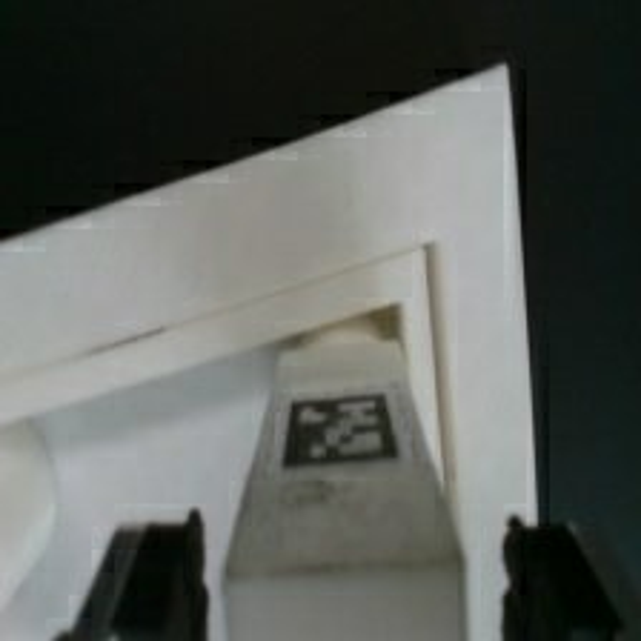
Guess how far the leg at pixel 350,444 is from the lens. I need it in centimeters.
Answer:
7.3 cm
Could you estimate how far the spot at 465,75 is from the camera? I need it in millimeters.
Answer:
134 mm
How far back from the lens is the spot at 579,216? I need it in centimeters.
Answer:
13.8 cm
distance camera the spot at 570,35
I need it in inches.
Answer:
5.2 in
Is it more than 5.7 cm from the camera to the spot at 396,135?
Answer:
yes
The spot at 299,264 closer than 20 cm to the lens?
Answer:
yes
